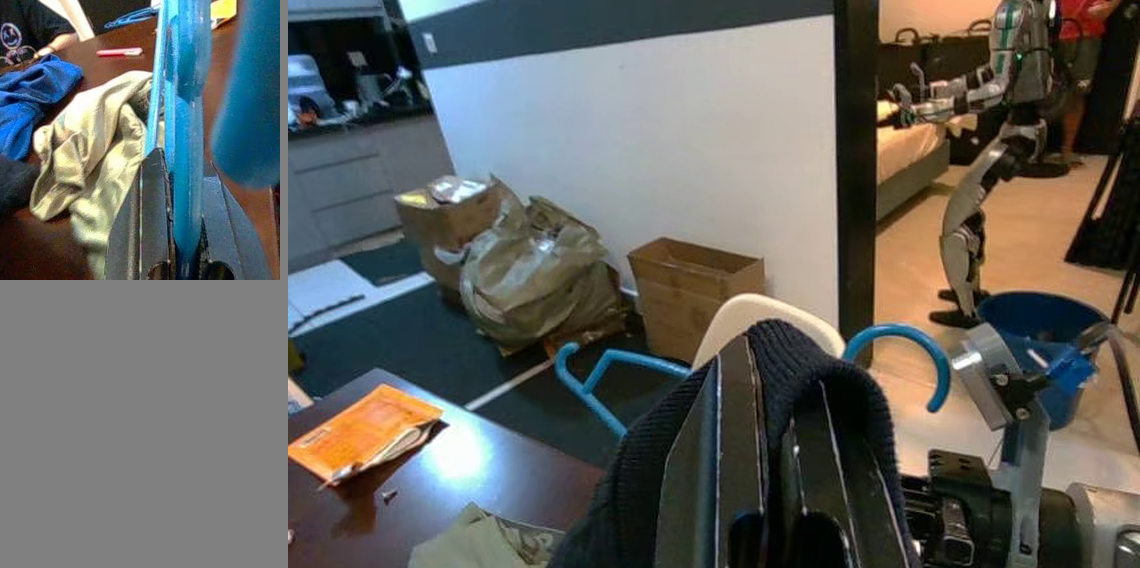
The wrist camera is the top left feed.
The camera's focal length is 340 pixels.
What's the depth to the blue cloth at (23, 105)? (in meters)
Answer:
0.482
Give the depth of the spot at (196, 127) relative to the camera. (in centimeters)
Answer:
6.5
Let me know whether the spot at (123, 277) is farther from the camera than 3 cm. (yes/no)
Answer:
yes
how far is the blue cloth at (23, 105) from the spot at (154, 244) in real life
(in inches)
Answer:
17.7
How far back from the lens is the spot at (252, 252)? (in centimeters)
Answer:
7.1
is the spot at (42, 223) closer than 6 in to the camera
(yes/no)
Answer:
no
